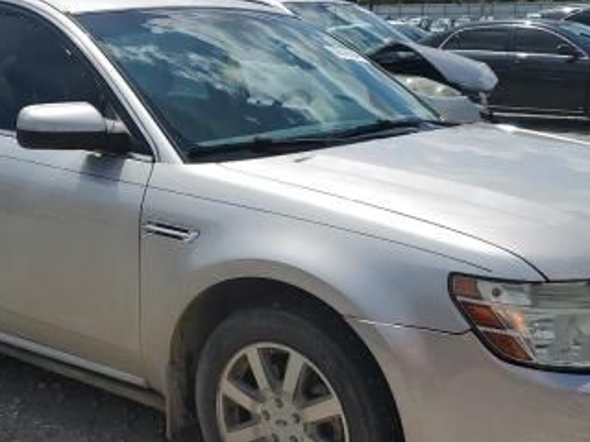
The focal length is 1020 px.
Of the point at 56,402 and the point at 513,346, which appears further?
the point at 56,402

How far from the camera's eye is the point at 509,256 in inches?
107

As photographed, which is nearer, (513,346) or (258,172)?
(513,346)

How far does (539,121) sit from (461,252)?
13088mm

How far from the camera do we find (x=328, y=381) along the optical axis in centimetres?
296

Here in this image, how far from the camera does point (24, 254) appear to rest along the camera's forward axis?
3735 mm

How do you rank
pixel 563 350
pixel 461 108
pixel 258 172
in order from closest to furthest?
pixel 563 350 < pixel 258 172 < pixel 461 108

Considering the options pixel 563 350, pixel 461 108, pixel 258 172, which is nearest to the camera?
pixel 563 350

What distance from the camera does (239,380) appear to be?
3244 millimetres

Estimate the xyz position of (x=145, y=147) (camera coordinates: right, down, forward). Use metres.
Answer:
(-0.51, -0.25, 3.47)

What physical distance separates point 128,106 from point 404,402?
1456mm

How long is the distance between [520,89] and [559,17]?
566cm

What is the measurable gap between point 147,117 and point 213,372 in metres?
0.91

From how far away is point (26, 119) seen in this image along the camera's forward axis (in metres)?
3.37

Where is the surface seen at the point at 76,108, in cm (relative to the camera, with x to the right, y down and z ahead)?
(-73, -38, 341)

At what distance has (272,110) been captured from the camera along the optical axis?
3.77m

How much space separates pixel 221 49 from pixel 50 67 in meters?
0.65

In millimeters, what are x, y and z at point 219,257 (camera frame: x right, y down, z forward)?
(-235, 115, 3150)

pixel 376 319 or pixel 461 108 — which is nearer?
pixel 376 319

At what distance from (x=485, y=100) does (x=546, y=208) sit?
677 cm

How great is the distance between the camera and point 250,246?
3078mm

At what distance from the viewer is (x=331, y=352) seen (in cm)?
293

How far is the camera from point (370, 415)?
114 inches
